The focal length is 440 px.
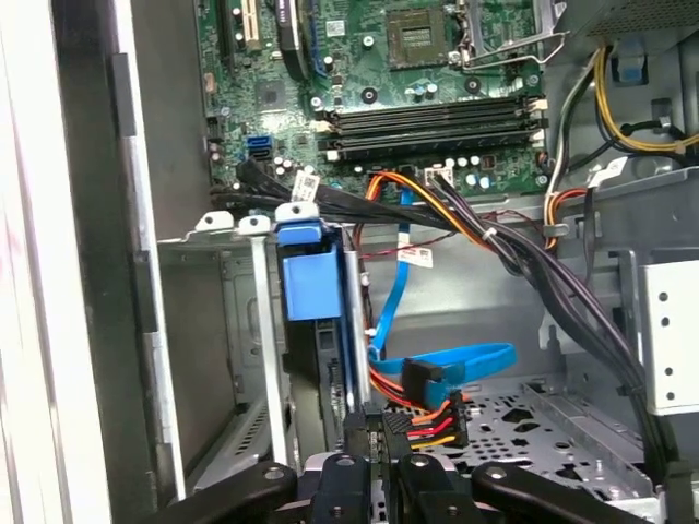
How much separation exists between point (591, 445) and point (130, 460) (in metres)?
0.222

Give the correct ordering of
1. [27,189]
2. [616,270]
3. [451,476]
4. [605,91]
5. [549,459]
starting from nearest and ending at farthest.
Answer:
[451,476]
[549,459]
[605,91]
[616,270]
[27,189]

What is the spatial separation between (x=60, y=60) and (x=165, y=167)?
0.070m

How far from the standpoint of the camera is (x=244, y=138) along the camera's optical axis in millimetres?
316

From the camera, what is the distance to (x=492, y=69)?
0.312 m

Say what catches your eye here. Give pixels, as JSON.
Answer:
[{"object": "flat blue data cable", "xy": [459, 360]}]

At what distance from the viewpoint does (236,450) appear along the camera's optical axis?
232 mm

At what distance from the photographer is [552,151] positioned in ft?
1.039

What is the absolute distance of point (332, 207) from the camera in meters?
0.253

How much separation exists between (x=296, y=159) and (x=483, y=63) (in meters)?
0.152

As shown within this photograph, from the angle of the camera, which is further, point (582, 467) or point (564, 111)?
point (564, 111)

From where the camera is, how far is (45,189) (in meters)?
0.340

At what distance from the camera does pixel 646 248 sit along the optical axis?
21.9cm

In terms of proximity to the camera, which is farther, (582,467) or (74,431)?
(74,431)

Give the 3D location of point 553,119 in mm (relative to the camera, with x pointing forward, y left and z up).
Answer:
(318, -153, 109)

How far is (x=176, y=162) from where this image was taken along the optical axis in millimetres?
244

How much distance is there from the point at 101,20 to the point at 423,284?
25.4cm

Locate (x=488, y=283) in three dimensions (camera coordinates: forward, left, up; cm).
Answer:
(33.4, -10.9, -1.3)
